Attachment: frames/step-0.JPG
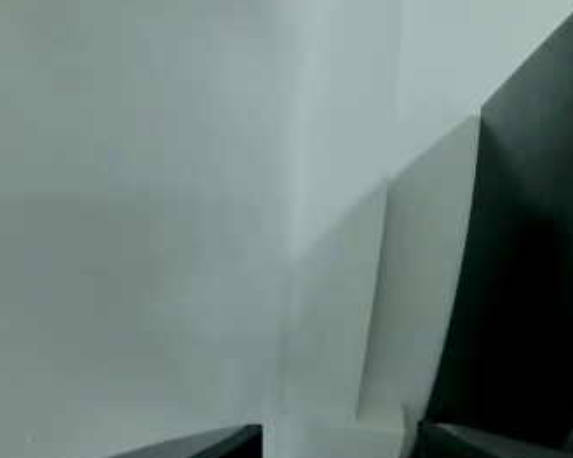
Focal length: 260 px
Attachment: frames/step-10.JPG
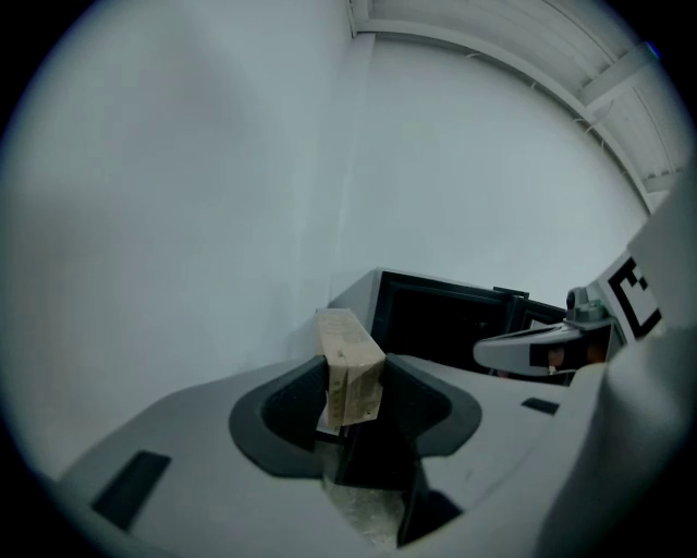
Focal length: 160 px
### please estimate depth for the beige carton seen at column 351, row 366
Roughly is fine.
Approx. 102 mm.

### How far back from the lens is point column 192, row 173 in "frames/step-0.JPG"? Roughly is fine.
Approx. 209 mm.

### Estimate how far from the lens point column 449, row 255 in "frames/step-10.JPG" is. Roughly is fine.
Approx. 657 mm.

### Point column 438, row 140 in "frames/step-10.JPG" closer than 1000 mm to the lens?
Yep.

